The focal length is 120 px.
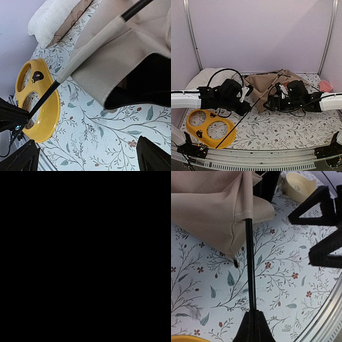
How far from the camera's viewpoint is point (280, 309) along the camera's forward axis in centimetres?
25.0

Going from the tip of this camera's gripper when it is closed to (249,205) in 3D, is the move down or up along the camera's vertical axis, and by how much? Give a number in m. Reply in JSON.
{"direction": "up", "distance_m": 0.094}

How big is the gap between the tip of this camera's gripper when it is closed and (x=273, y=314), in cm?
17.2

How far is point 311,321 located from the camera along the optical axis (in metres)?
0.259

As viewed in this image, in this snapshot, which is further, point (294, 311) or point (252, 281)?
point (294, 311)

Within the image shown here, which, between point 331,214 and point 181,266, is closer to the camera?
point 331,214

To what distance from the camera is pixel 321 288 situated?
11.51 inches

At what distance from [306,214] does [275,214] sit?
11.5 cm

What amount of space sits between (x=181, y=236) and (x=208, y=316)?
18.4 centimetres

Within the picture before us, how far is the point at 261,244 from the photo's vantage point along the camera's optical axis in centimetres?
28.2

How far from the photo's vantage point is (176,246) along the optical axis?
229mm

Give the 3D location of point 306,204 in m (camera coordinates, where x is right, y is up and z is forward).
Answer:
(0.073, 0.075, 0.154)

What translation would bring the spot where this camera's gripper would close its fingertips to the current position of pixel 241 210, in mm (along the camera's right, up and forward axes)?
(-12, 92, 9)

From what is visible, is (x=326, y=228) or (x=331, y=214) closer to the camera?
(x=331, y=214)

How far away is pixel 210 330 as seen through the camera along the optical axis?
0.201 meters

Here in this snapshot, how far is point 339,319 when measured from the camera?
0.280 metres

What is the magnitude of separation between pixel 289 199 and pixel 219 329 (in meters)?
0.405

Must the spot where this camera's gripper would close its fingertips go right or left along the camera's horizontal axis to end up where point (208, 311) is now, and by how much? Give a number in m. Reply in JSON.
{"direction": "left", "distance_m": 0.094}

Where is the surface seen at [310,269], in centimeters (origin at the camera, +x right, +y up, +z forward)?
(14.3, -3.4, 29.9)

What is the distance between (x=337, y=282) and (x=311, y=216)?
226 mm

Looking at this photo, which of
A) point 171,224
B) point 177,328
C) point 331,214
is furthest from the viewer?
point 171,224

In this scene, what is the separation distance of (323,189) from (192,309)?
31.1 cm

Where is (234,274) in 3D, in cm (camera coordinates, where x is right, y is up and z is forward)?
(-4.6, -3.7, 24.7)

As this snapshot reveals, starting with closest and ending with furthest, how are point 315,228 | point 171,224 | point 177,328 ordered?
point 177,328 < point 171,224 < point 315,228

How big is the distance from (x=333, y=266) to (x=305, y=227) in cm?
27.5

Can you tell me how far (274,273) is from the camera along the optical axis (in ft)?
0.887

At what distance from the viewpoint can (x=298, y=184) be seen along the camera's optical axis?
381 mm
